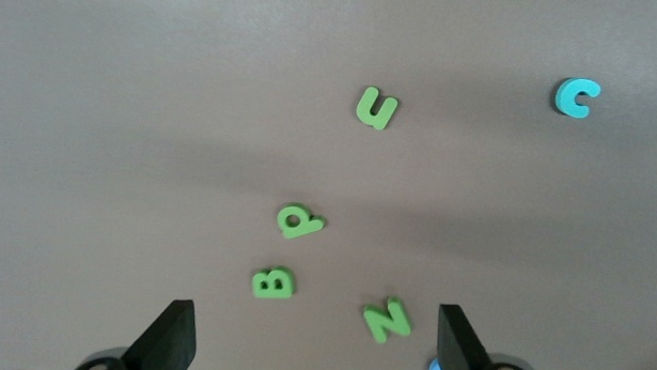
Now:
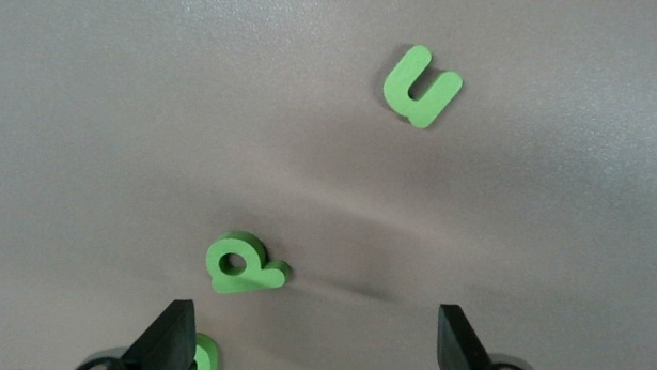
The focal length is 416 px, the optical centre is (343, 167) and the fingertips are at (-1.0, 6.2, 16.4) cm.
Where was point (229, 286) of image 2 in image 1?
[292, 233]
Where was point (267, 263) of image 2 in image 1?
[312, 217]
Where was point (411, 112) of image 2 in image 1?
[374, 122]
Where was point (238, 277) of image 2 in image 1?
[297, 228]
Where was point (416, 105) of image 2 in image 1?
[375, 118]
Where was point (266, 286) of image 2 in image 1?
[313, 230]
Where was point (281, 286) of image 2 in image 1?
[322, 228]
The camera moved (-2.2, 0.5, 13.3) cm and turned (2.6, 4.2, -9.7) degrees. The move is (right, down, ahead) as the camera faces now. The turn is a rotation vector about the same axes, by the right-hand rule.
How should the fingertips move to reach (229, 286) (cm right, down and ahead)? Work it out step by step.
Match in image 1: (292, 233)
Lens distortion: small
Without the rotation = (292, 233) rotated by (-2.6, -4.2, 9.7) degrees = (248, 241)
Disparity in y = 241 - 286 = -45 px
Pixels from centre = 241 - 167 = 74 px
Depth = (focal length * move down - pixels from centre * move ahead) / disparity = (416 * 0.5 - 74 * 13.3) / (-45) = (208 - 984.2) / (-45) = -776.2 / (-45) = 17.2 cm
Right of the camera = (x - centre x) * depth / focal length = (229 - 343) * 17.2 / 416 = -4.7 cm
Down from the camera = (y - centre y) * depth / focal length = (286 - 167) * 17.2 / 416 = 4.9 cm
Offset = (right, down, depth) - fingertips = (-4.7, 4.9, 17.2) - (-1.0, 6.2, 16.4) = (-3.7, -1.3, 0.8) cm
Between the fingers? maybe
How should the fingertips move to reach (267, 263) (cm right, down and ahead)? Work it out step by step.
Match in image 1: (312, 217)
Lens distortion: small
Without the rotation = (312, 217) rotated by (-2.6, -4.2, 9.7) degrees = (271, 228)
Disparity in y = 228 - 263 = -35 px
Pixels from centre = 228 - 167 = 61 px
Depth = (focal length * move down - pixels from centre * move ahead) / disparity = (416 * 0.5 - 61 * 13.3) / (-35) = (208 - 811.3) / (-35) = -603.3 / (-35) = 17.2 cm
Right of the camera = (x - centre x) * depth / focal length = (267 - 343) * 17.2 / 416 = -3.1 cm
Down from the camera = (y - centre y) * depth / focal length = (263 - 167) * 17.2 / 416 = 4.0 cm
Offset = (right, down, depth) - fingertips = (-3.1, 4.0, 17.2) - (-1.0, 6.2, 16.4) = (-2.1, -2.2, 0.8) cm
Between the fingers? no
